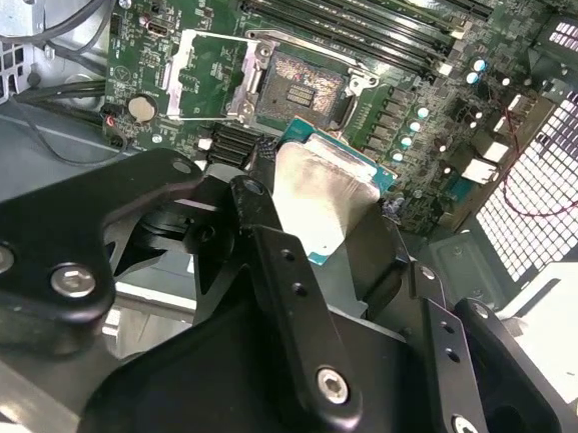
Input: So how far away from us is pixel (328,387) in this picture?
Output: around 2.5 inches
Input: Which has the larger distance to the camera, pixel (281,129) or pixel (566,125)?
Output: pixel (281,129)
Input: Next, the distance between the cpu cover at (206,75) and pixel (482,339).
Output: around 10.3 inches
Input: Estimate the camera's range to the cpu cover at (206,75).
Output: around 11.6 inches
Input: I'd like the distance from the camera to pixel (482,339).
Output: around 4.0 inches
